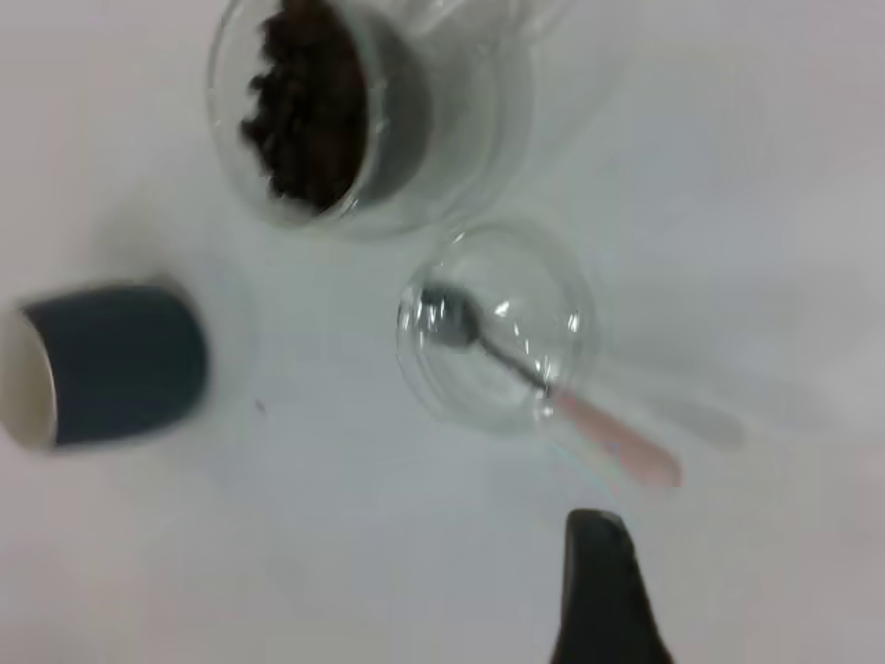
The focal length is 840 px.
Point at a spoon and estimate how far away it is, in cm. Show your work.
Pixel: (450, 314)
Opposite edges: (422, 294), (663, 486)
Span in the image = √((663 − 422)² + (486 − 294)²) = 308 px
True span ≈ 12.8 cm
Distance from the camera = focal length × true span / span in the image = 840 × 12.8 / 308 = 34.9 cm
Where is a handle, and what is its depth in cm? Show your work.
Pixel: (643, 459)
Opposite edges: (550, 400), (679, 484)
Span in the image = √((679 − 550)² + (484 − 400)²) = 154 px
True span ≈ 5.8 cm
Distance from the camera = focal length × true span / span in the image = 840 × 5.8 / 154 = 31.6 cm
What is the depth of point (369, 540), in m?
0.419
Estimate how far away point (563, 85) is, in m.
0.304
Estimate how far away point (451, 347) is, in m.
0.363
